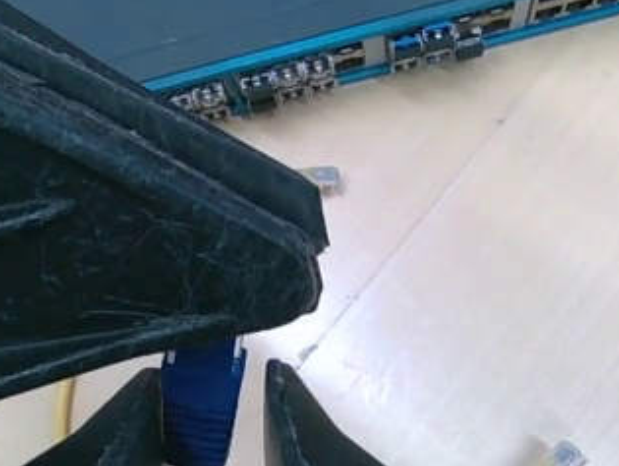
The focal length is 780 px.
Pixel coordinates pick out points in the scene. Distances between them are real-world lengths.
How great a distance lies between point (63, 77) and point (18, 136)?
0.010 metres

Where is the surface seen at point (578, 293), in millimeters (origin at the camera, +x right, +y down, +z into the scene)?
(113, 26, 338)

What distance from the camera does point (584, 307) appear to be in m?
0.336

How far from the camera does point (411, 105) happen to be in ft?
1.232

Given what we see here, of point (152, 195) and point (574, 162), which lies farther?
point (574, 162)

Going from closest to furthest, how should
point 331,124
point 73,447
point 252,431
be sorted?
point 73,447, point 252,431, point 331,124

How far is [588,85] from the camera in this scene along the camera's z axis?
0.369 m

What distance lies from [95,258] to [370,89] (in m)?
0.289

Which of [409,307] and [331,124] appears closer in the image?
[409,307]

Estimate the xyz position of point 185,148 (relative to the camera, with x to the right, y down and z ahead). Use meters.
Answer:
(-0.018, -0.012, 0.109)

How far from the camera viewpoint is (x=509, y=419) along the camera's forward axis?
1.061 feet

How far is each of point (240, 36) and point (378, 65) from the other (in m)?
0.068

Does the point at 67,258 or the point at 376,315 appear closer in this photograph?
the point at 67,258

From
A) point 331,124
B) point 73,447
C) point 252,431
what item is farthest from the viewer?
point 331,124

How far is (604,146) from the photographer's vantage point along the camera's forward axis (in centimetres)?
35.9

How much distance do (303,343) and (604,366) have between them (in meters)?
0.125

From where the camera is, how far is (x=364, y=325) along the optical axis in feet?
1.127

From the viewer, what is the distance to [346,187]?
36.6cm

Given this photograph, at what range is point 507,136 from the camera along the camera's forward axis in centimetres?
36.5

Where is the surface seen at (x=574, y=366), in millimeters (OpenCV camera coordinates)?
(109, 56, 328)

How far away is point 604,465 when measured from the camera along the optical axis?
0.314 m

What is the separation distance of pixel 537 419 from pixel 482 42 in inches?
6.53

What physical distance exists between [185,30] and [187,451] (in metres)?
0.260
